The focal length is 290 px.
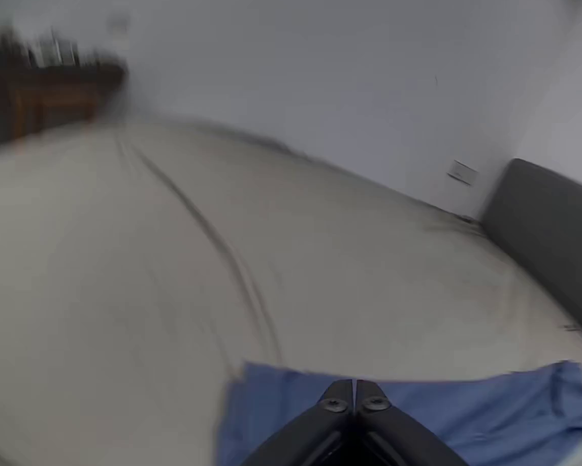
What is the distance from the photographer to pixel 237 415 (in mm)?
229

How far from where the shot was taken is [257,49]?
1.26m

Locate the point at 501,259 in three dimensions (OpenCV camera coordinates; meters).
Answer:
(0.871, 0.101, 0.982)

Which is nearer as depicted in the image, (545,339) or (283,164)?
(545,339)

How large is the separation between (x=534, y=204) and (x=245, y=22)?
67.13 inches

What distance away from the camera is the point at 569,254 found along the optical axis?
0.80m

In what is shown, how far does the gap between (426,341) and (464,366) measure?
0.255 feet

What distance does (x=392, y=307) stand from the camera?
18.03 inches

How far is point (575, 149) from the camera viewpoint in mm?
904

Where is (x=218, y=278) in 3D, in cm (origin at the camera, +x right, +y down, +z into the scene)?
(-10.3, 6.1, 39.6)

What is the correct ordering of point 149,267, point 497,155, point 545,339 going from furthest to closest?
1. point 497,155
2. point 545,339
3. point 149,267

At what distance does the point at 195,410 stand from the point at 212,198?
46.6 centimetres

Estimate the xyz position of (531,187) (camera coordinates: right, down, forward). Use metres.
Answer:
(1.208, -0.266, 1.111)

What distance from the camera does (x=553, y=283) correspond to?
84.8cm

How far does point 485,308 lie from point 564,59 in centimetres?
174.8

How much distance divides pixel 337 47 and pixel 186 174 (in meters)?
1.03

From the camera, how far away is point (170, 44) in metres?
1.27

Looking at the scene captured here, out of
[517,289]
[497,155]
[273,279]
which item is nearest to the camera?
[273,279]

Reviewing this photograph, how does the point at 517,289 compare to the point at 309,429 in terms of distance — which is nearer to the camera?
the point at 309,429

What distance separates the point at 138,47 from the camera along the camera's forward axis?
1270 millimetres

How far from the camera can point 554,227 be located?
0.91 m

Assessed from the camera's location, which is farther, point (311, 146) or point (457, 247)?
point (311, 146)

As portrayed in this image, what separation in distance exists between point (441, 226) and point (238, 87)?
1174mm
